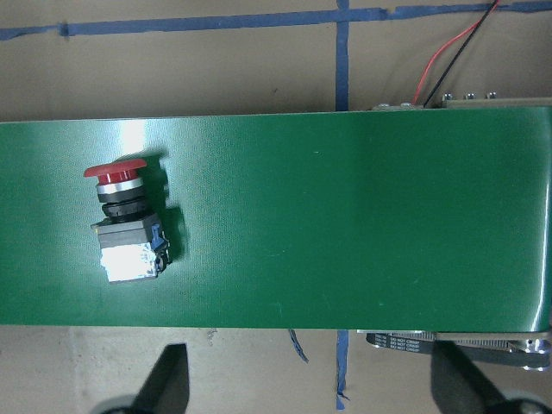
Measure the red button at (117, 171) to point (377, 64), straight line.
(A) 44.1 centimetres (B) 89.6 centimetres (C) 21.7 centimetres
(C) 21.7 centimetres
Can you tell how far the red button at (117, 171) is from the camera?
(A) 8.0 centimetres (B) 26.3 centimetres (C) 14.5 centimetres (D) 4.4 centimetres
(B) 26.3 centimetres
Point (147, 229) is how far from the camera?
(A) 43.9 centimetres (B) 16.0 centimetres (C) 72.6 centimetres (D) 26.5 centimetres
(D) 26.5 centimetres
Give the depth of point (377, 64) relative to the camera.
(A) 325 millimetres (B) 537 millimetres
(A) 325 millimetres
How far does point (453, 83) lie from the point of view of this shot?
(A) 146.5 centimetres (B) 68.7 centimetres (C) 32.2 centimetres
(C) 32.2 centimetres
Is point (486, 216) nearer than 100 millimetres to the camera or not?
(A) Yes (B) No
(B) No
